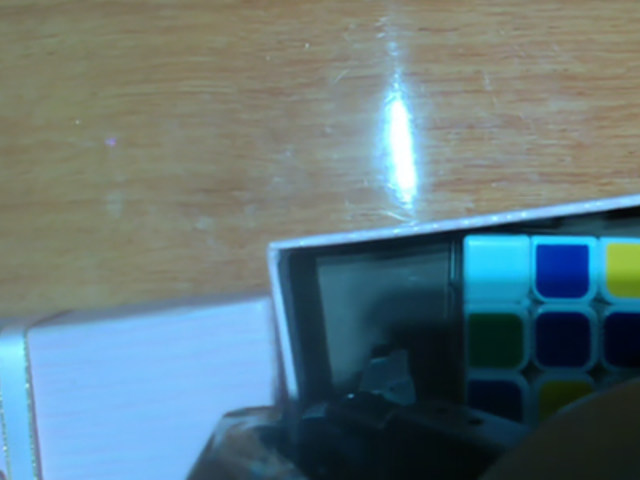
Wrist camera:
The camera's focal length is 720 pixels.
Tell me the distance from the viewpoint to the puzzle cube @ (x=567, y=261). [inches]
7.7 inches
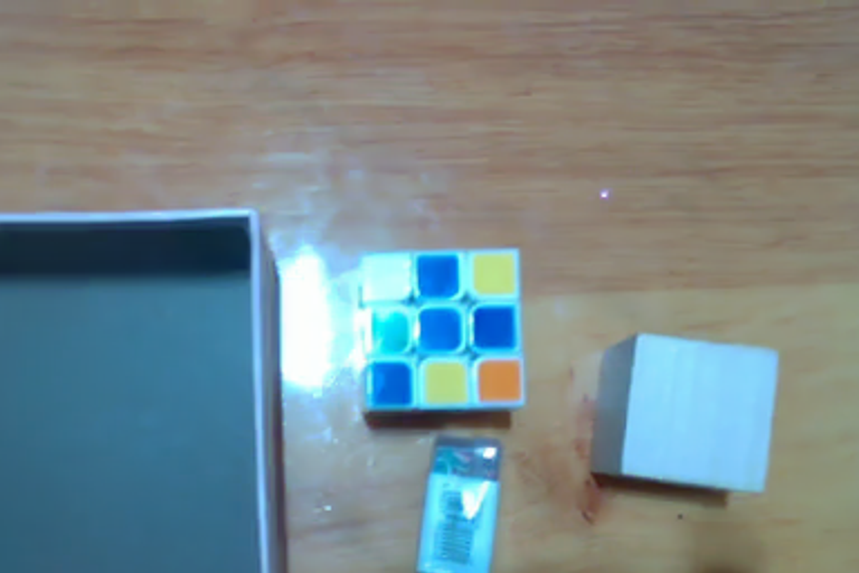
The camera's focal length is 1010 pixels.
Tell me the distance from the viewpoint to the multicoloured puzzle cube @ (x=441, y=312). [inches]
13.7 inches
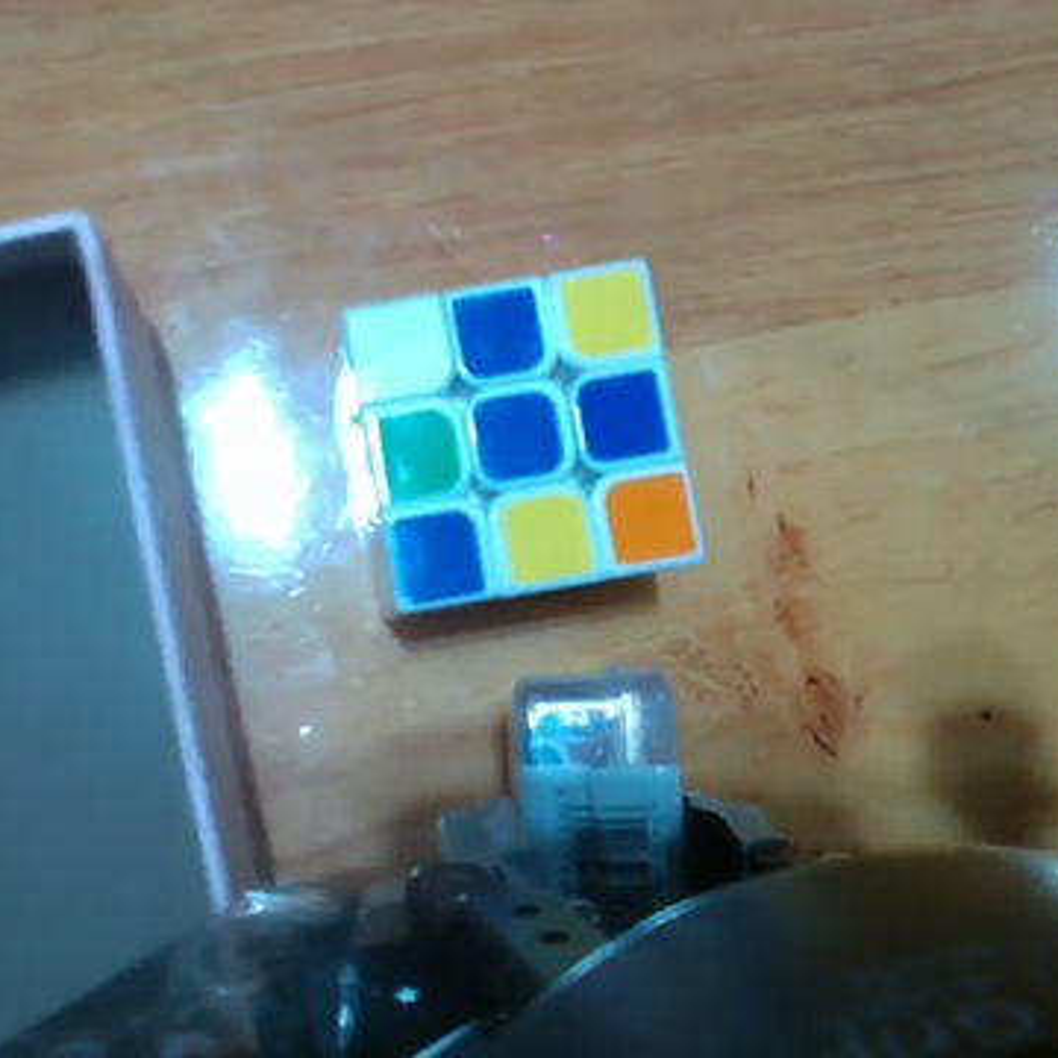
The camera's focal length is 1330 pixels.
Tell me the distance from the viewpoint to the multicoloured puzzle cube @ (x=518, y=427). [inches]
9.1 inches
